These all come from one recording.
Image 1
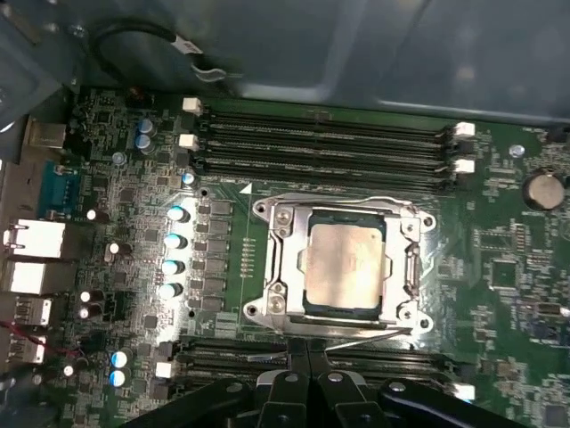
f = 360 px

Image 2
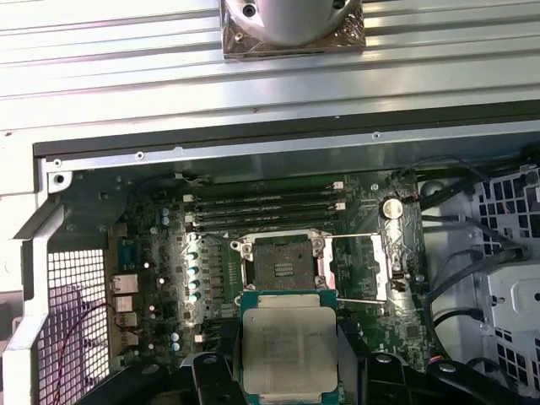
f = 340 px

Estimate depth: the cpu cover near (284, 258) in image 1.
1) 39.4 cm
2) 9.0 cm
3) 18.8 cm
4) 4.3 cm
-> 3
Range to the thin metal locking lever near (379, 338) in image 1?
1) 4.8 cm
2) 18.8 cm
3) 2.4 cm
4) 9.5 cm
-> 2
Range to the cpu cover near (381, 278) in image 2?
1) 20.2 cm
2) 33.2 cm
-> 2
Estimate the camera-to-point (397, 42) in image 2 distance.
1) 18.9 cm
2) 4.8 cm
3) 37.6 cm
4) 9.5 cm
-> 3
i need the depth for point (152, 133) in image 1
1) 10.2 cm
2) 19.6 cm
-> 2
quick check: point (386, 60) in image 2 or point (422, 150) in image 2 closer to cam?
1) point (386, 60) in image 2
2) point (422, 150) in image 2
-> 2
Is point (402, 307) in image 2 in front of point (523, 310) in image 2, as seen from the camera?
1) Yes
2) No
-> 2
